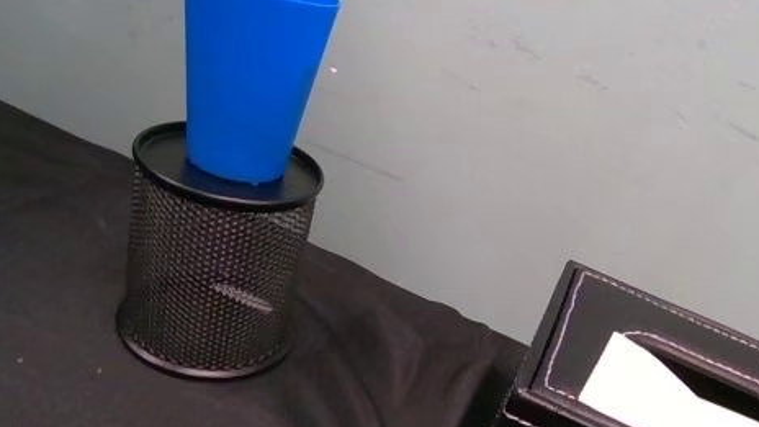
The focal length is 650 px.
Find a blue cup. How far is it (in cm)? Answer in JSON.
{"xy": [257, 25], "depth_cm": 24.3}
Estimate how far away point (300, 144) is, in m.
0.758
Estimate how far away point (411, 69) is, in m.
0.682
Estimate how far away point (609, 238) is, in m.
0.688
